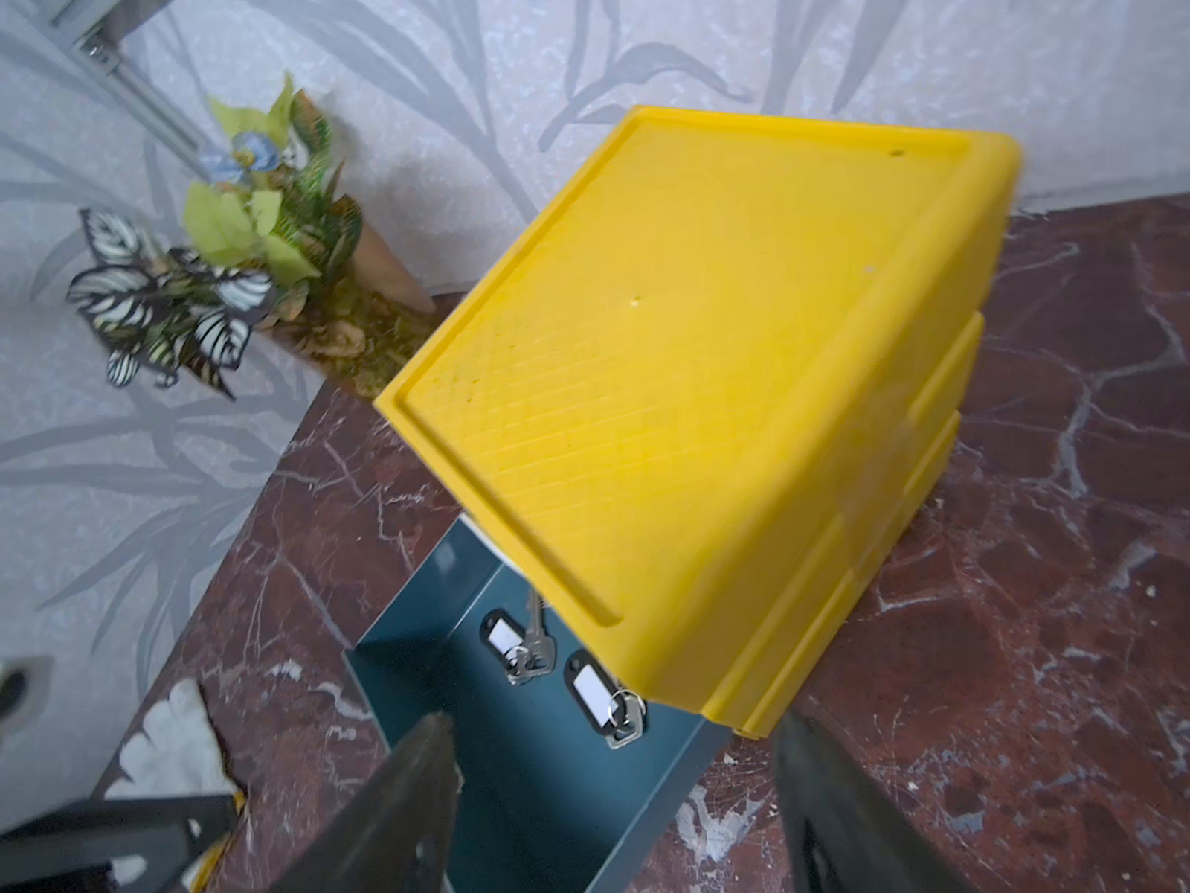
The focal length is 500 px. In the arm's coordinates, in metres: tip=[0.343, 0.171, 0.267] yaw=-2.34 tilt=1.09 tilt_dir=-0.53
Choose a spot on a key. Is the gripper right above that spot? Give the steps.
Key: pixel (533, 664)
Where the gripper would land: (799, 780)
Gap right in the image ≈ -0.135 m
Gap up in the image ≈ 0.055 m
Image right, in the arm's axes = (cos(yaw), sin(yaw)) = (cos(-2.34), sin(-2.34)) = (-0.696, -0.718)
Image up, in the arm's axes = (-sin(yaw), cos(yaw)) = (0.718, -0.696)
Move = gap right × image right + gap up × image up = -0.135 × (-0.696, -0.718) + 0.055 × (0.718, -0.696) = (0.133, 0.059) m
Target = tip + move = (0.343, 0.171) + (0.133, 0.059) = (0.476, 0.230) m
Distance to move = √(0.133² + 0.059²) = 0.145 m
Lined up (within 0.02 m)? 0.145 ≥ 0.02, so no
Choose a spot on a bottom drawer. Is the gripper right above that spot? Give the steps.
Bottom drawer: pixel (567, 807)
Where the gripper would land: (799, 780)
Gap right in the image ≈ -0.111 m
Gap up in the image ≈ -0.013 m
Image right, in the arm's axes = (cos(yaw), sin(yaw)) = (cos(-2.34), sin(-2.34)) = (-0.696, -0.718)
Image up, in the arm's axes = (-sin(yaw), cos(yaw)) = (0.718, -0.696)
Move = gap right × image right + gap up × image up = -0.111 × (-0.696, -0.718) + (-0.013) × (0.718, -0.696) = (0.068, 0.089) m
Target = tip + move = (0.343, 0.171) + (0.068, 0.089) = (0.411, 0.260) m
Distance to move = √(0.068² + 0.089²) = 0.112 m
Lined up (within 0.02 m)? 0.112 ≥ 0.02, so no
